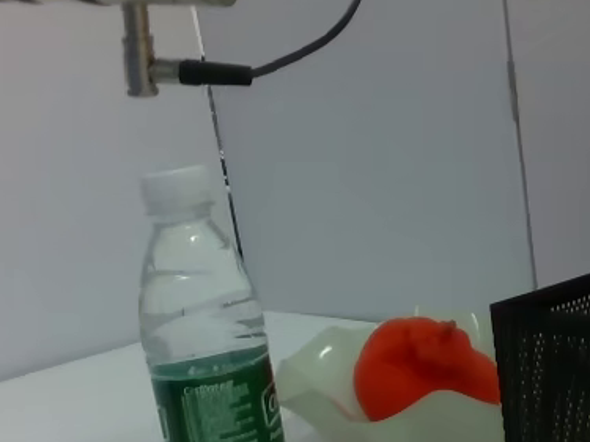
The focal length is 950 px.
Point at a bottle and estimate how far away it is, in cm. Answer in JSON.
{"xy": [199, 310], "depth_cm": 44.5}
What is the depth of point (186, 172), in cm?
44.1
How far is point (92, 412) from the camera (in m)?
0.734
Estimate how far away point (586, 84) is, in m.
0.646
